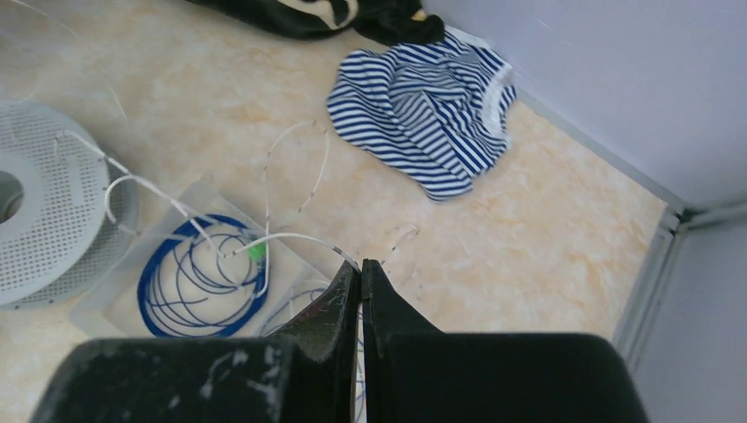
> Tell me how far it is between the striped cloth at x=421, y=99 and the pale perforated spool at x=48, y=233.
40.6 cm.
> Is the striped cloth's width bigger than 30 cm?
No.
